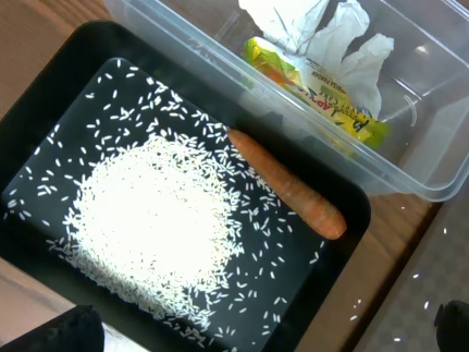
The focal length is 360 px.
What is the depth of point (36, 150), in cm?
28.9
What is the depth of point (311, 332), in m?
0.307
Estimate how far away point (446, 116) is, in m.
0.302
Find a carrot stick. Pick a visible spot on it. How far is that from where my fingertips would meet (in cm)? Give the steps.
Where the fingertips would meet: at (263, 322), depth ≈ 9.5 cm
Carrot stick: at (306, 202), depth ≈ 29.1 cm
Forward = object depth − fingertip depth = 29.1 − 9.5 = 19.6 cm
Right of the fingertips ≈ 3.3 cm
Down from the fingertips ≈ -2.9 cm
Distance = √(forward² + right² + down²) = √(19.6² + 3.3² + (-2.9)²) = 20.1 cm
